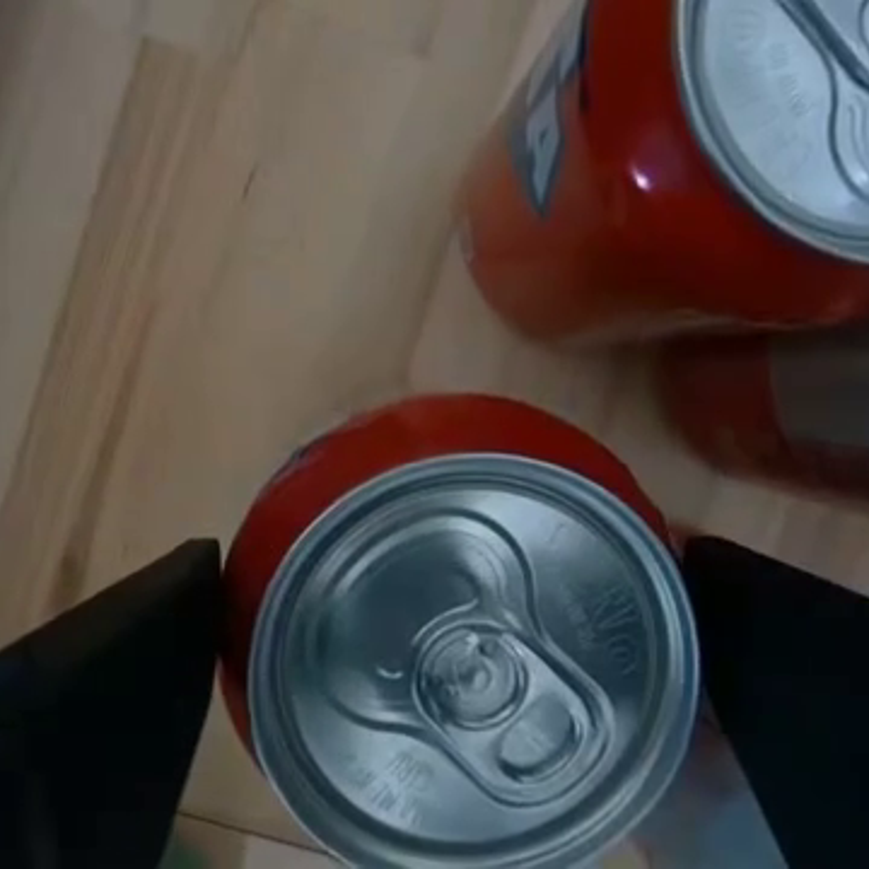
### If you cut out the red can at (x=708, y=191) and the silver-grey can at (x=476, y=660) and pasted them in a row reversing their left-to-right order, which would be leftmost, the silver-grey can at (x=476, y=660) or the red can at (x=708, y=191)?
the red can

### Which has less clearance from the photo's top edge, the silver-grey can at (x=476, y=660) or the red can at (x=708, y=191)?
the red can

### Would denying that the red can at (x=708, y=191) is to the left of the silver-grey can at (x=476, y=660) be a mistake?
no

